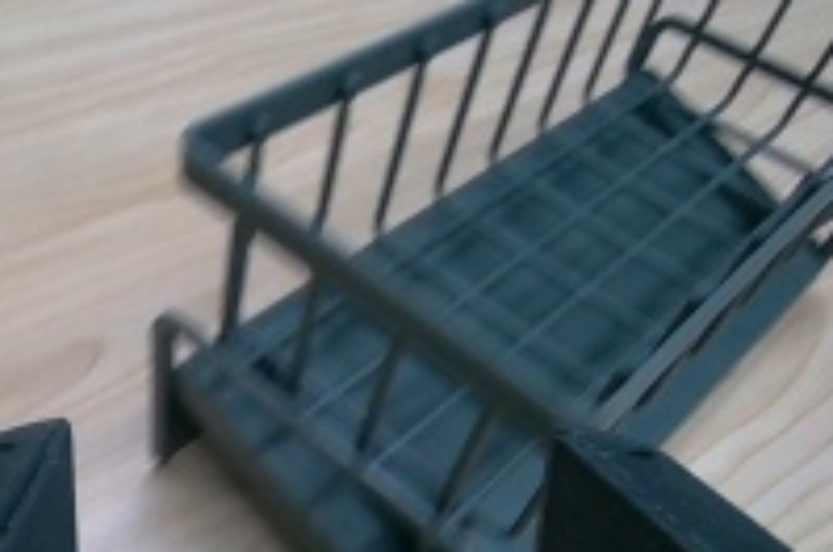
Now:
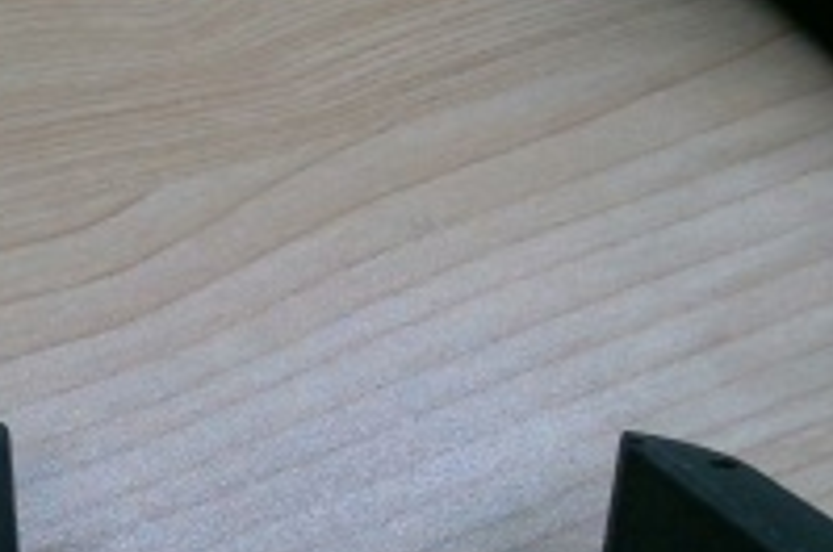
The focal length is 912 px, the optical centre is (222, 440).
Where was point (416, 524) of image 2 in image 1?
out of view
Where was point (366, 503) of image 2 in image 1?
out of view
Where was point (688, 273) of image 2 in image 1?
out of view
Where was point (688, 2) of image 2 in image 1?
out of view
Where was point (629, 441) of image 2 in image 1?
on the gripper
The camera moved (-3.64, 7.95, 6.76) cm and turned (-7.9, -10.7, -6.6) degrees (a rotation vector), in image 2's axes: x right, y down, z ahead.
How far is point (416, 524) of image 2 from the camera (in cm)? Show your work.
Match in image 1: out of view, so can't triangulate
Depth ≈ 11.5 cm
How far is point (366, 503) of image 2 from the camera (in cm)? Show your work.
Match in image 1: out of view, so can't triangulate
Depth ≈ 11.6 cm
